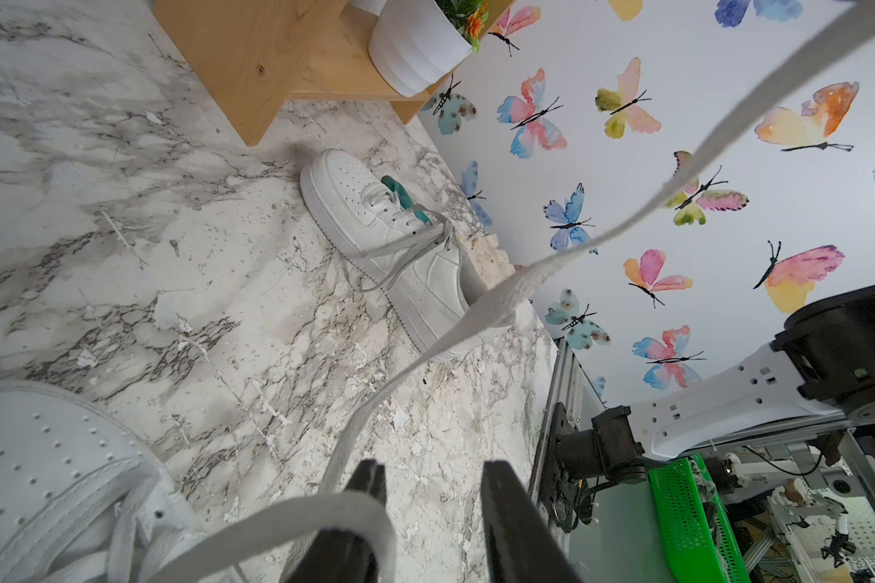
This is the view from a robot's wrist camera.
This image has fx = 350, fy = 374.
* **the shoe at (x=47, y=478) relative to gripper (centimetres; count right and down and forward as positive):** -15.7, 4.4, 3.0
* **the white sneaker at (x=409, y=254) side-to-side offset from the gripper axis (centimetres; count right as positive):** -2.5
* **the white sneaker at (x=409, y=254) depth along approach from fingertips (centimetres):** 28.4
